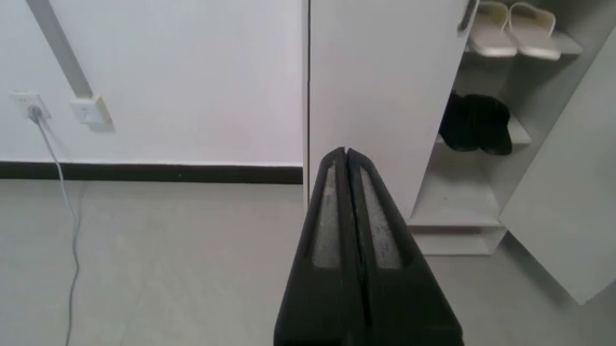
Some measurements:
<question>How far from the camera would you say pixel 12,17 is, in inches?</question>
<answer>~30.0 inches</answer>
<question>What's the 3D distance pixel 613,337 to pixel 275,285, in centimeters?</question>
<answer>~78.9 centimeters</answer>
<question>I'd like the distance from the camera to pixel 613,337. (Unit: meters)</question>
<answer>~0.783 meters</answer>
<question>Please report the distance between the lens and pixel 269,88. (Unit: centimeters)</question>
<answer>~86.8 centimeters</answer>
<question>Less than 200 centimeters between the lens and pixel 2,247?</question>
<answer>yes</answer>
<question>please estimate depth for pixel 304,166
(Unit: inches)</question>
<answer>~26.7 inches</answer>
